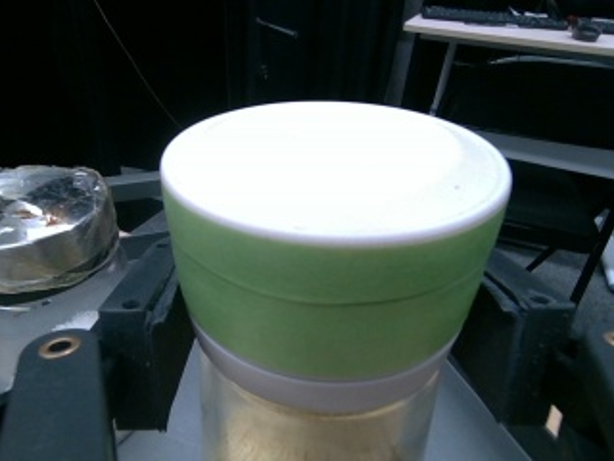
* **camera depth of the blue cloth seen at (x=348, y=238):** no blue cloth in this image
* **straight-line distance pixel (x=524, y=47) to the green-lidded jar seen at (x=336, y=289):** 54.4 inches
